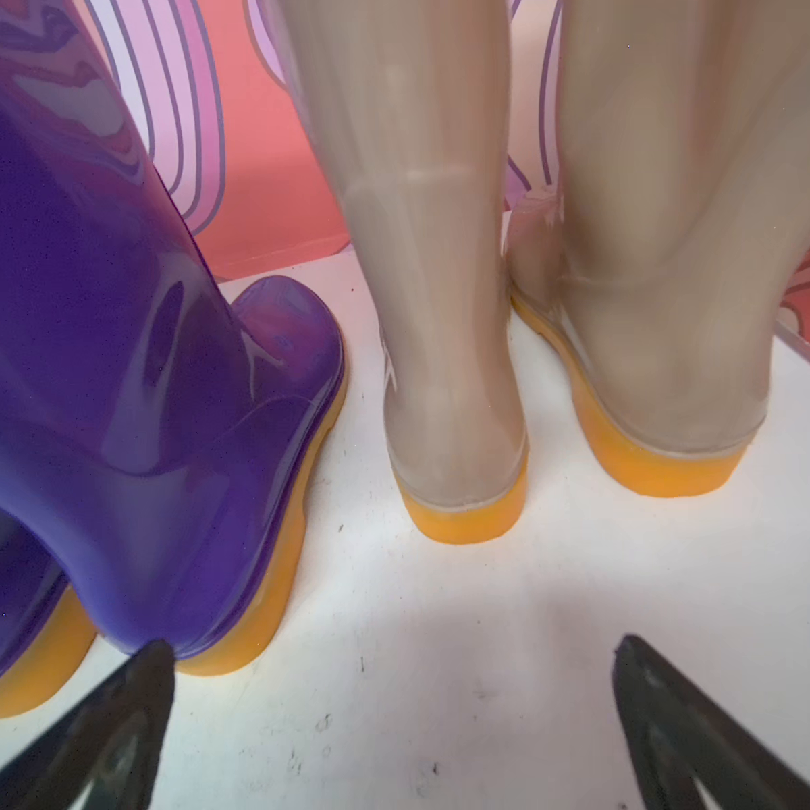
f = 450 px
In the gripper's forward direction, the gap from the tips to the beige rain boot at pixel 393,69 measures 0.03 meters.
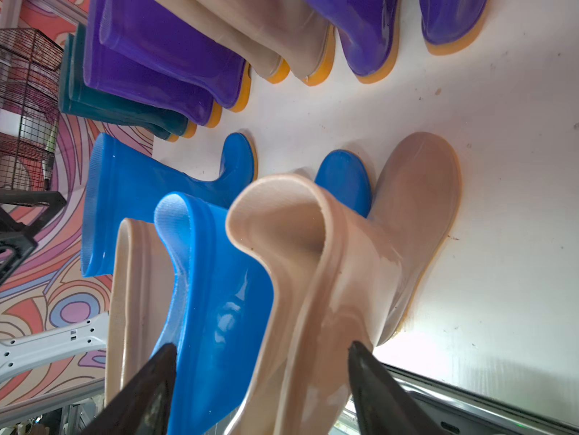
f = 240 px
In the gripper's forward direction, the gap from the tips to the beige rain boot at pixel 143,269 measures 0.11 meters.
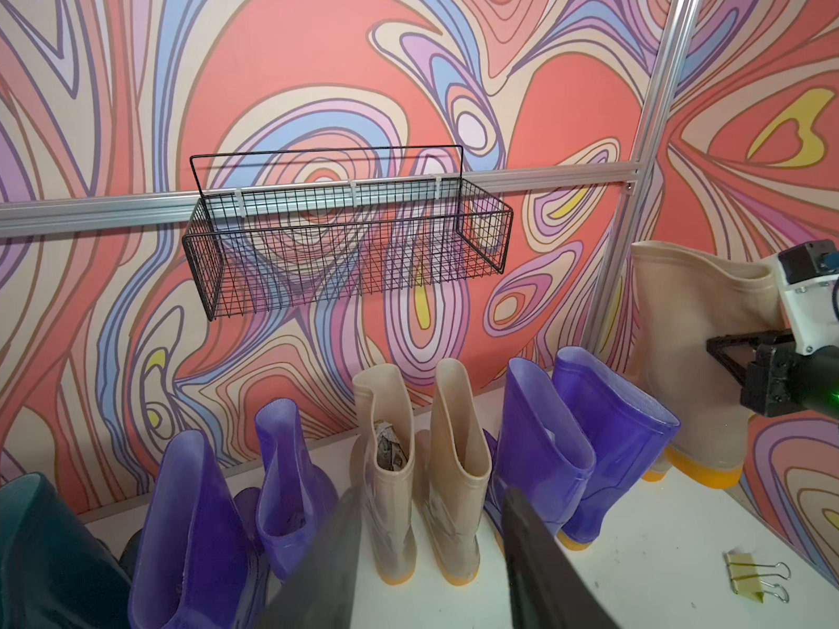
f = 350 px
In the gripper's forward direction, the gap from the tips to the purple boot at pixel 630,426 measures 0.25 meters.
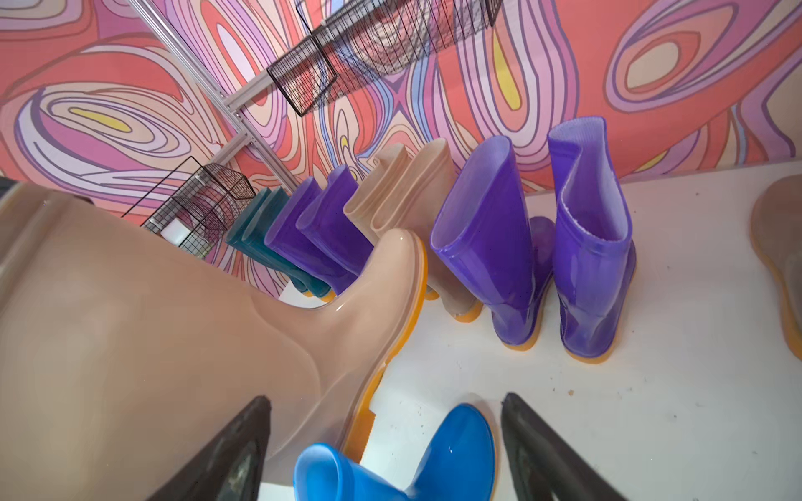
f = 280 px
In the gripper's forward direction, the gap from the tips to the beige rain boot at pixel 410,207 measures 0.30 meters.
